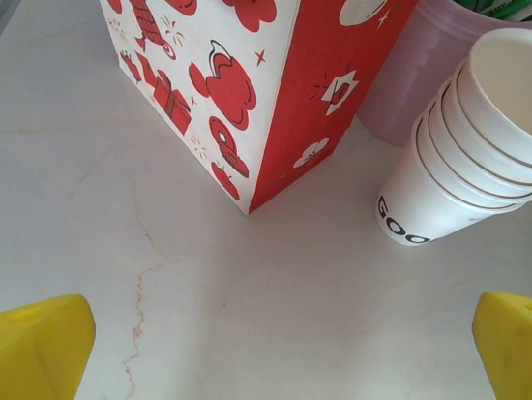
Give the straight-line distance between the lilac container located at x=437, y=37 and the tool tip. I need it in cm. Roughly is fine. 26
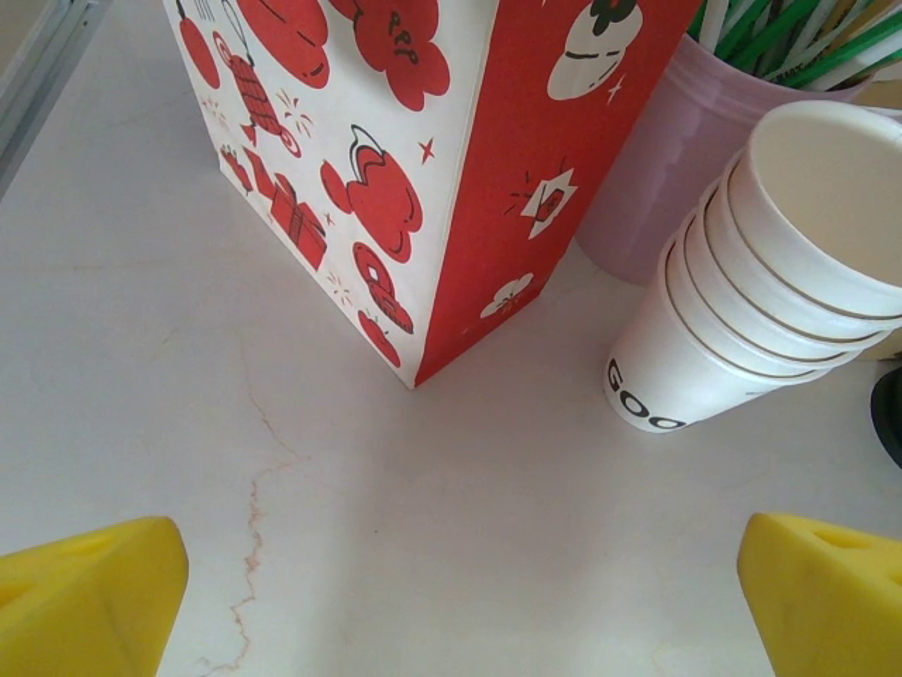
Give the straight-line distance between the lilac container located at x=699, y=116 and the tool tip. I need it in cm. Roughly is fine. 25
